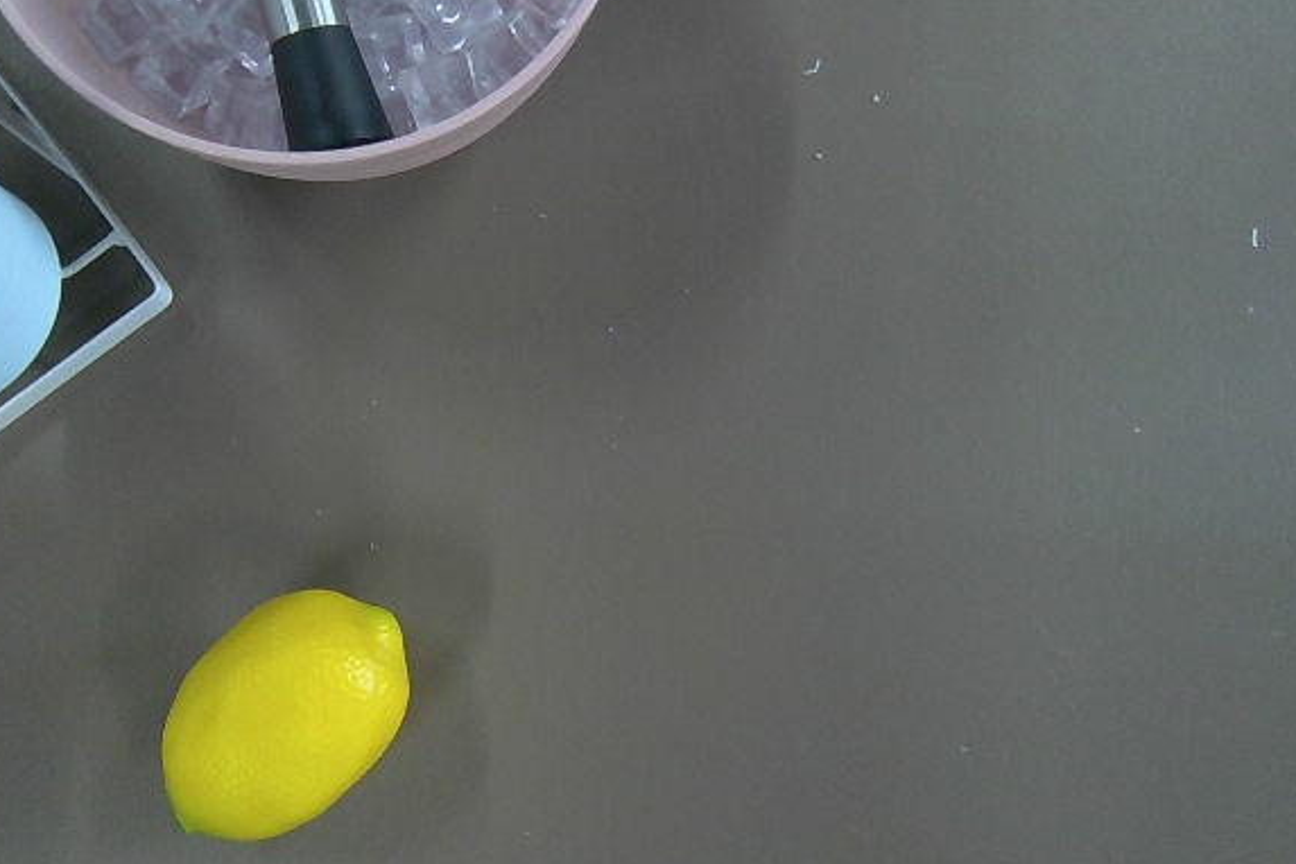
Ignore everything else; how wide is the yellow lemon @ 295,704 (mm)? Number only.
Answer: 62
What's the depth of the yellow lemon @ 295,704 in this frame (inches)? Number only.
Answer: 12.7
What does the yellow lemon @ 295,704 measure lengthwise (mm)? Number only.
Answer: 88
